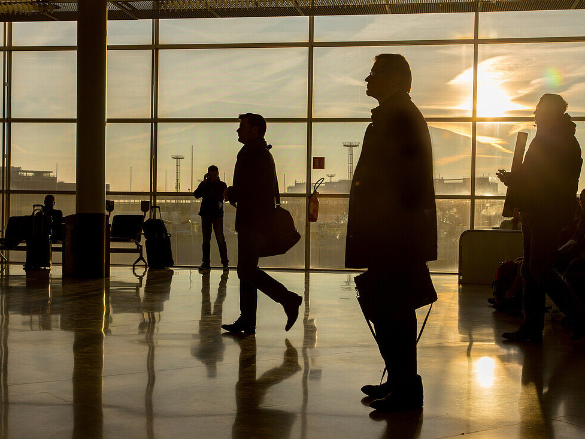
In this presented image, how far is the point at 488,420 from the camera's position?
2.77 m

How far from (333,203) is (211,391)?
9.27 m

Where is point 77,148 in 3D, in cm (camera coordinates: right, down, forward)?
(-292, -96, 922)

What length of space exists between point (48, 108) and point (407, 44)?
691 centimetres

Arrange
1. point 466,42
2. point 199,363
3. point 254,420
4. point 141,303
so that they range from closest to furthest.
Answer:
1. point 254,420
2. point 199,363
3. point 141,303
4. point 466,42

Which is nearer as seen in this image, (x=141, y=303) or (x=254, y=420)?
(x=254, y=420)

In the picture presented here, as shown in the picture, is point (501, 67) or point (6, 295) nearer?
point (6, 295)

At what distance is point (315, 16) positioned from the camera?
40.8 feet

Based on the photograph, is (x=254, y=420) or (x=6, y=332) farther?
(x=6, y=332)

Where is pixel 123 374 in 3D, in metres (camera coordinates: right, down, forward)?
(-0.87, 0.80, 3.51)

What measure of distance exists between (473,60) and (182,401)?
1041cm

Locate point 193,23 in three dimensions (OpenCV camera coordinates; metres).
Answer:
(-1.85, -3.68, 12.80)

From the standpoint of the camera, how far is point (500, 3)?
417 inches

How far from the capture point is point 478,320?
589 centimetres

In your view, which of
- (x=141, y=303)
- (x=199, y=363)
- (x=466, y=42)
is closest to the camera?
(x=199, y=363)

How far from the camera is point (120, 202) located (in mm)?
12920

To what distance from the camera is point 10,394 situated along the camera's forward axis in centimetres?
303

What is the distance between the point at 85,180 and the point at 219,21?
4.99m

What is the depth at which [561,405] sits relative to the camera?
9.95ft

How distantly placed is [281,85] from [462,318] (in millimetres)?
7552

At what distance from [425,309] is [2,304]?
401cm

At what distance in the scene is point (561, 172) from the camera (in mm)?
4592

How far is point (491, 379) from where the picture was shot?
3542mm
